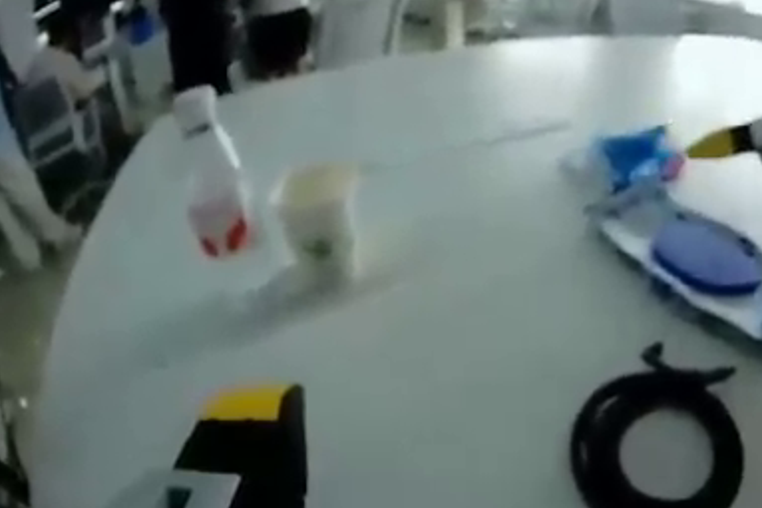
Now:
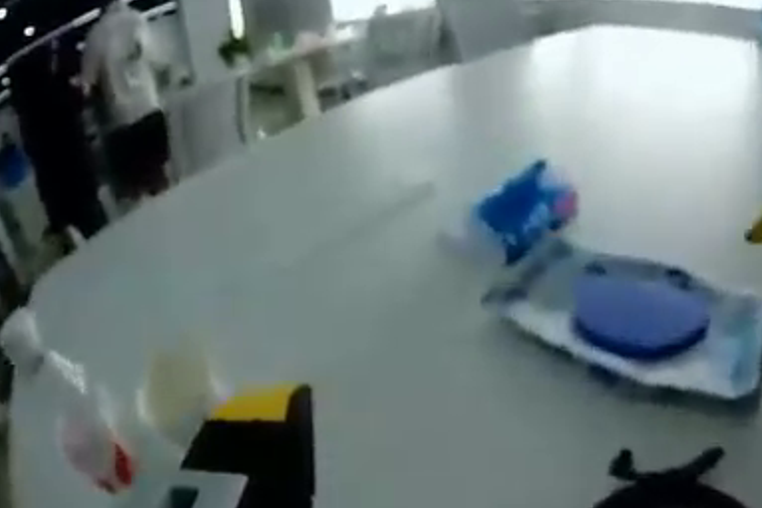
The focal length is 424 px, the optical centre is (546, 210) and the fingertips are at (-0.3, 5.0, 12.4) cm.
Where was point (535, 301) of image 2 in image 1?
[625, 222]
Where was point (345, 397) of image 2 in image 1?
[450, 255]
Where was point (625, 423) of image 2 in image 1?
[668, 330]
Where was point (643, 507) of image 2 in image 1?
[654, 395]
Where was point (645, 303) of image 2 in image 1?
[712, 252]
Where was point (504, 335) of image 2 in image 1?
[593, 238]
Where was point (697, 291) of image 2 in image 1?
[758, 259]
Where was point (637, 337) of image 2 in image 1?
[697, 272]
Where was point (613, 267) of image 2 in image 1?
[695, 220]
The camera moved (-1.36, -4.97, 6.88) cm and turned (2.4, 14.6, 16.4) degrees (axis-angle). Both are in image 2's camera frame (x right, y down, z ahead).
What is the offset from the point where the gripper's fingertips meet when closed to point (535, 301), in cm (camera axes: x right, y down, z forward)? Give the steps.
In image 1: (625, 222)
Lens distortion: small
Corrected for the turn = (625, 222) rotated by (-2.4, -14.6, -16.4) degrees = (520, 232)
Parallax in y = 232 - 301 = -69 px
Pixels from centre = 232 - 210 = 22 px
Depth = (focal length · move down - pixels from centre · move ahead) / parallax = (424 · (-4.97) - 22 · 6.88) / (-69) = (-2107.28 - 151.36) / (-69) = -2258.64 / (-69) = 32.7 cm
Right of the camera ≈ -0.9 cm
Down from the camera ≈ 7.2 cm
From the fingertips = (right, down, depth) - fingertips = (-0.9, 7.2, 32.7) - (-0.3, 5.0, 12.4) = (-0.6, 2.2, 20.3) cm
Is that point where the fingertips would close? no
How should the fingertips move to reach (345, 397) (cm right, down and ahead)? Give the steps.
In image 1: (450, 255)
Lens distortion: too large to triangulate
Depth by eye ≈ 25.8 cm
Right of the camera ≈ -14.5 cm
Down from the camera ≈ 13.4 cm
From the fingertips = (right, down, depth) - fingertips = (-14.5, 13.4, 25.8) - (-0.3, 5.0, 12.4) = (-14.2, 8.4, 13.4) cm
Is that point where the fingertips would close? no
